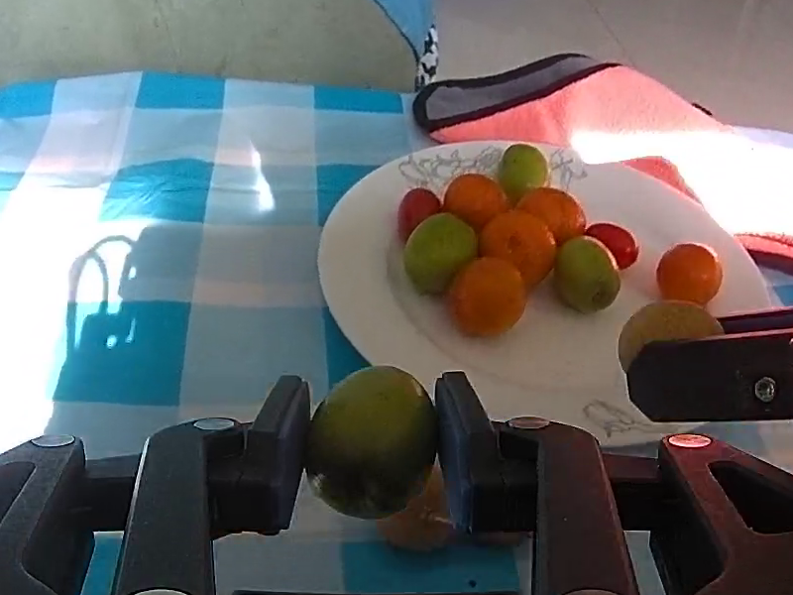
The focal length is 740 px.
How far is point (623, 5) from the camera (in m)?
1.620
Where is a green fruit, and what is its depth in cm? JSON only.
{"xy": [373, 452], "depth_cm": 12.6}
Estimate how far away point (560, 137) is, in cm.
42.3
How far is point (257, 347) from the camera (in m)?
0.291
